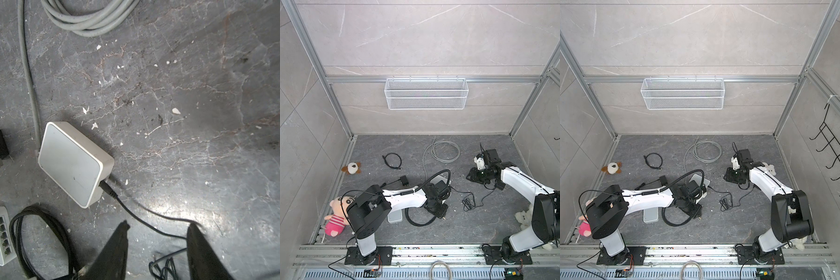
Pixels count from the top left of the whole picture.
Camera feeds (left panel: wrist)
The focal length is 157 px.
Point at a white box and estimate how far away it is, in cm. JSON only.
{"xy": [74, 162], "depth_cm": 19.5}
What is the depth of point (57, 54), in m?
0.22
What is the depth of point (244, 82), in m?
0.14
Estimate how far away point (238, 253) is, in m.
0.15
